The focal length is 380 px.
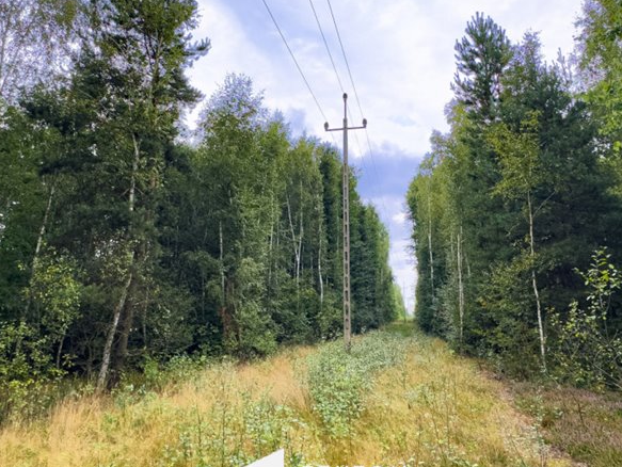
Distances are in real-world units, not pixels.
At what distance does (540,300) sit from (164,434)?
12646mm

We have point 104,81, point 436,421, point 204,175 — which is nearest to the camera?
point 436,421

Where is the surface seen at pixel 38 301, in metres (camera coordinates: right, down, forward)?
(-7.39, 1.73, 10.63)

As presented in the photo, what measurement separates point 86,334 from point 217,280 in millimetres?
5600

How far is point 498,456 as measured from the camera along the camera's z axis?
19.3 feet

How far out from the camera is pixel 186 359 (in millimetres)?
13845

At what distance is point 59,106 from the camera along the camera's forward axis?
37.9 ft

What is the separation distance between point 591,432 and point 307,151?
20945 mm

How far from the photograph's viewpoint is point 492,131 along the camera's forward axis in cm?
1375

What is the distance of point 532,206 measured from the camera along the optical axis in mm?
14007

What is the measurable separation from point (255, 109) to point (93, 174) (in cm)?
861

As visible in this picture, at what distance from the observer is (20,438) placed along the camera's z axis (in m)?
6.29

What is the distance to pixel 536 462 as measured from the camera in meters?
5.84

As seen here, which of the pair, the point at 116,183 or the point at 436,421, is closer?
the point at 436,421

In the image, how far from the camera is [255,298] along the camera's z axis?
1794 centimetres

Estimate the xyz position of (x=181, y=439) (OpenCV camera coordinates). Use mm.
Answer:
(-1768, 2772, 5530)

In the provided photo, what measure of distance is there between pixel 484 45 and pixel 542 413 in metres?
14.7

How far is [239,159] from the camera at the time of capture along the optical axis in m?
17.0

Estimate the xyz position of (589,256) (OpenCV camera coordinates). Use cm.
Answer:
(954, 66, 1296)

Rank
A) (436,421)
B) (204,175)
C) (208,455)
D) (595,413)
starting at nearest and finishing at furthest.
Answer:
(208,455) < (436,421) < (595,413) < (204,175)

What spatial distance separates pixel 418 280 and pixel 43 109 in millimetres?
30444

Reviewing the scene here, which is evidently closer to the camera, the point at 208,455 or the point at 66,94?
the point at 208,455

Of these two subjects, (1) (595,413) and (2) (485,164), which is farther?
(2) (485,164)
